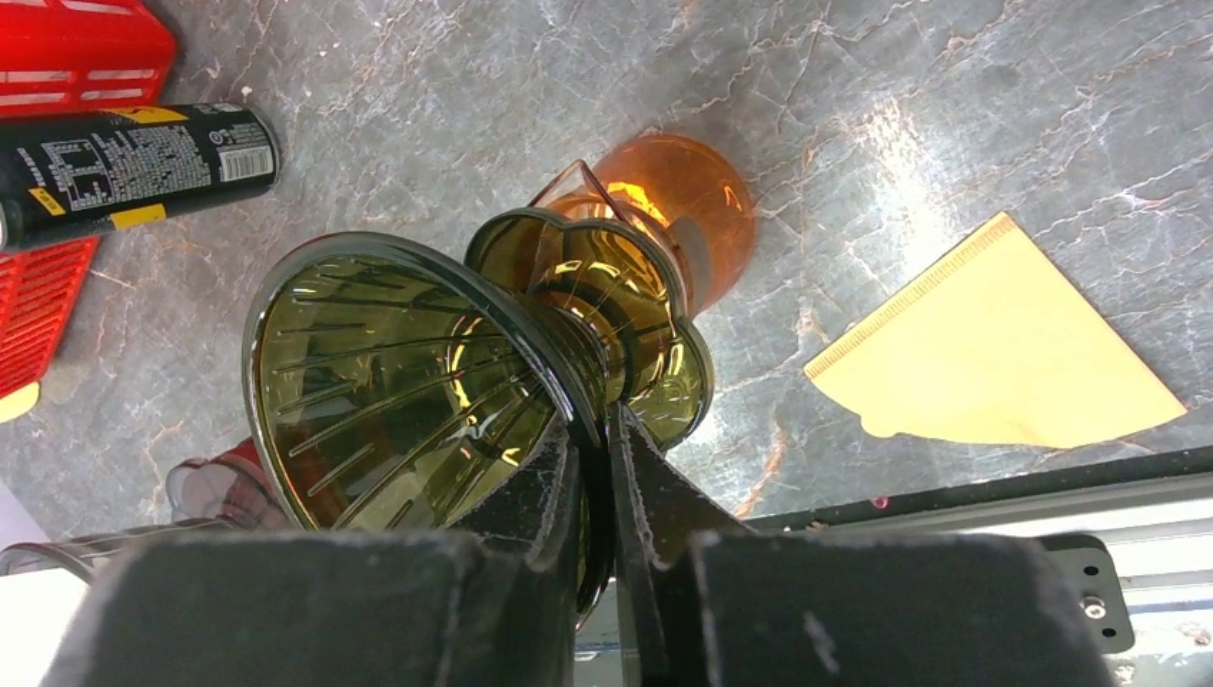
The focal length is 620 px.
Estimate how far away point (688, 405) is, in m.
0.181
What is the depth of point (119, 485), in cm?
59.6
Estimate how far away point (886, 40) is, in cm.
25.4
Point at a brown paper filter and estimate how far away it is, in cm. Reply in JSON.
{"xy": [987, 361], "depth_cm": 28.9}
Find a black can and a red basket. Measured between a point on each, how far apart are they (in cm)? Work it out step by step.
Black can: at (107, 171), depth ≈ 28.4 cm
Red basket: at (86, 49), depth ≈ 31.1 cm
Gap in the image plane ≈ 7.7 cm
Depth gap = 31.1 - 28.4 = 2.7 cm
Total distance = √(gap in the image plane² + depth gap²) = √(7.7² + 2.7²) = 8.2 cm
